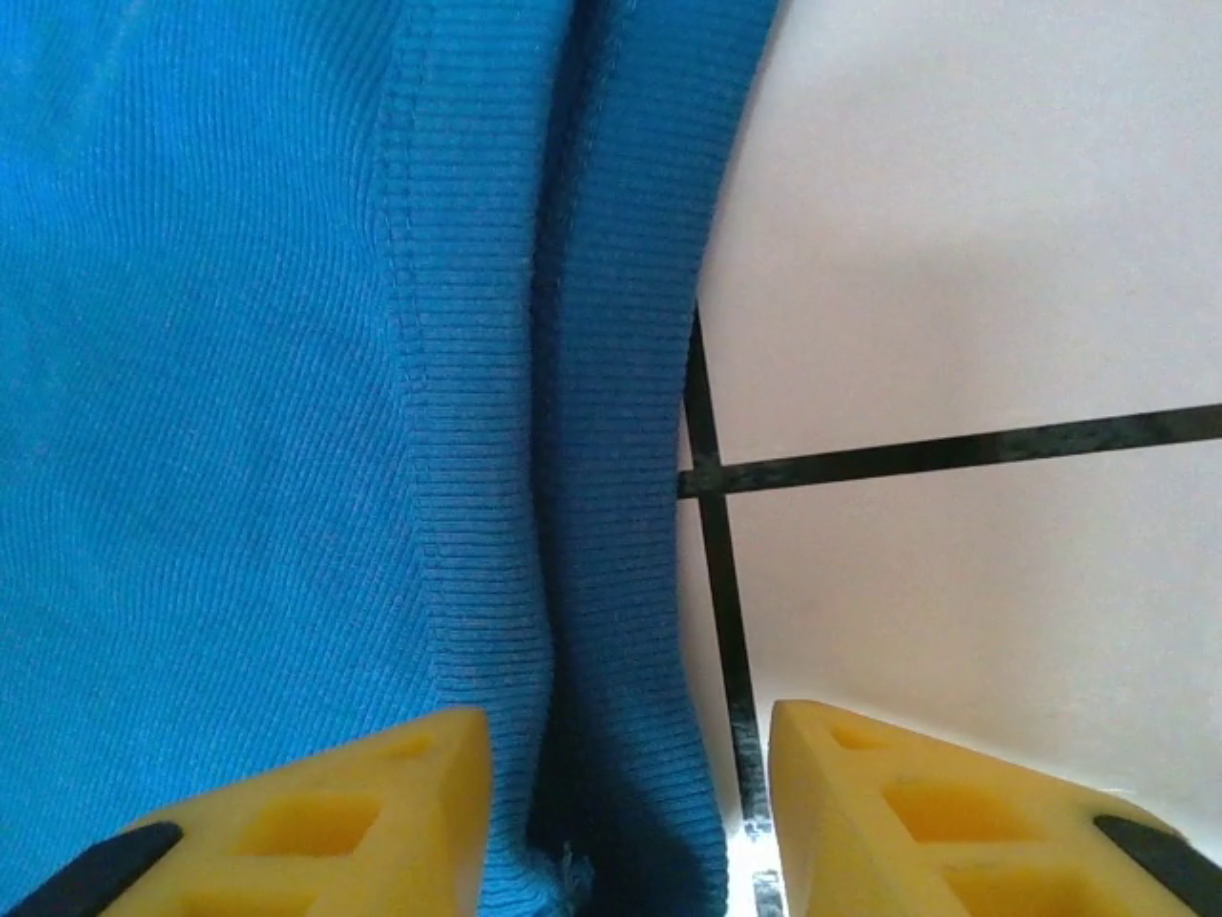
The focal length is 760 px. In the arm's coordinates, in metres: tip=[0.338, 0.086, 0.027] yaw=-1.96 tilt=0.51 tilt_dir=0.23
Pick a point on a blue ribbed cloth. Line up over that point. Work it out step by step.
Blue ribbed cloth: at (350, 262)
Going straight down, the gripper lands at: (654, 708)
Error right in the image ≈ -0.045 m
Error up in the image ≈ 0.066 m
Image right, in the arm's axes = (cos(yaw), sin(yaw)) = (cos(-1.96), sin(-1.96)) = (-0.379, -0.925)
Image up, in the arm's axes = (-sin(yaw), cos(yaw)) = (0.925, -0.379)
Move = error right × image right + error up × image up = -0.045 × (-0.379, -0.925) + 0.066 × (0.925, -0.379) = (0.078, 0.017) m
New position = tip + move = (0.338, 0.086) + (0.078, 0.017) = (0.416, 0.103) m
Distance to move = √(0.078² + 0.017²) = 0.080 m
Lined up before the move (within 0.02 m)? 0.080 ≥ 0.02, so no
